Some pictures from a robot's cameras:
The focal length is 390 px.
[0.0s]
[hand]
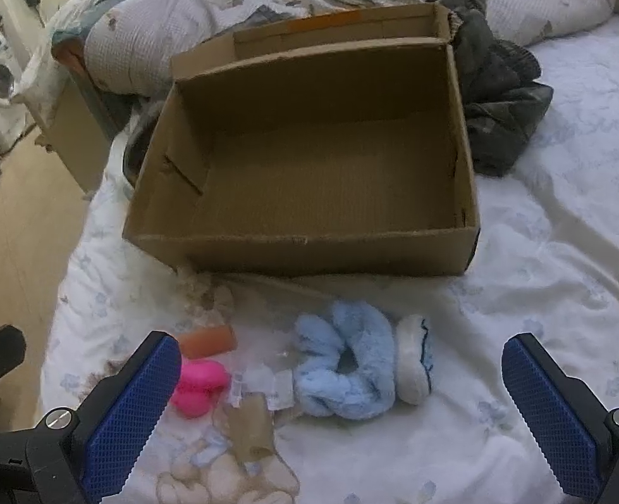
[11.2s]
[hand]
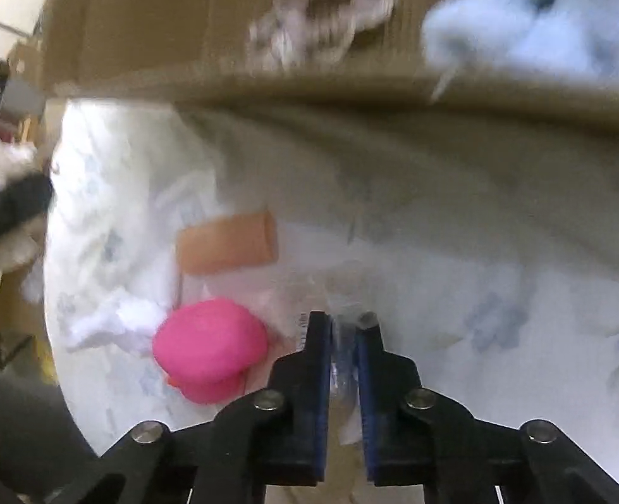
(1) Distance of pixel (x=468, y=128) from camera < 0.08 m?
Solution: No
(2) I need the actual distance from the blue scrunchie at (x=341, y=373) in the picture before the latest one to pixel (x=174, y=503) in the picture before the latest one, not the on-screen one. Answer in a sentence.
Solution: Taking depth into account, the blue scrunchie at (x=341, y=373) in the picture before the latest one and pixel (x=174, y=503) in the picture before the latest one are 0.168 m apart.
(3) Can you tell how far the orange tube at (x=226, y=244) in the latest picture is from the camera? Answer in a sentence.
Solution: Relative to the camera, the orange tube at (x=226, y=244) in the latest picture sits at a depth of 0.168 m.
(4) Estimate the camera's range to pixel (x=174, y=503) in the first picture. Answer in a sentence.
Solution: As far as I can tell, pixel (x=174, y=503) in the first picture is 0.240 m from the camera.
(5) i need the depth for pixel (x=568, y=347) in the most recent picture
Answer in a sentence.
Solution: Pixel (x=568, y=347) in the most recent picture is at a depth of 0.110 m.
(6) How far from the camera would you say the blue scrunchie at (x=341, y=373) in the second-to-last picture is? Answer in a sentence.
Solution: The blue scrunchie at (x=341, y=373) in the second-to-last picture lies at roughly 0.273 m from the camera.
